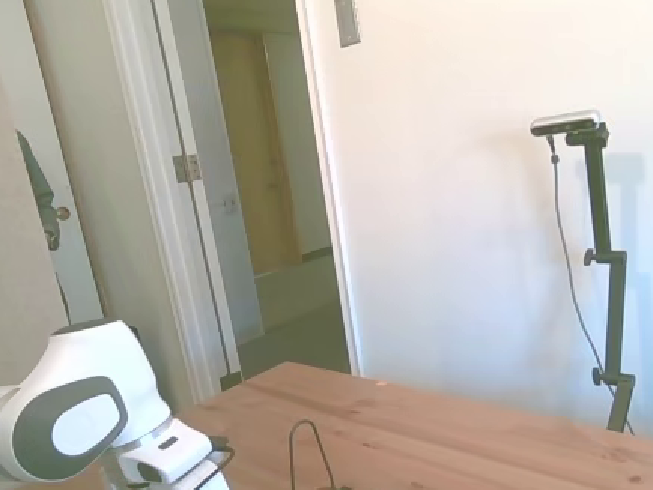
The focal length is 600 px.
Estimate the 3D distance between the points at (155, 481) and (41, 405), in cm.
14.7
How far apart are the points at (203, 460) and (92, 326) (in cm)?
18.4
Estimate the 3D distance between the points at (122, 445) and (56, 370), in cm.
11.0
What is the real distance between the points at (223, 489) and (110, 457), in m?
0.124
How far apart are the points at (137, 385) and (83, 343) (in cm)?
7.1
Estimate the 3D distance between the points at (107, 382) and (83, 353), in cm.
3.9
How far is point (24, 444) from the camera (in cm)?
52.6
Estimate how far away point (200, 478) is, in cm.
62.9
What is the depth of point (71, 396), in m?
0.554
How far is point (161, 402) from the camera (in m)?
0.668
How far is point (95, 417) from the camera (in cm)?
56.9
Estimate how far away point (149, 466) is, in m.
0.617
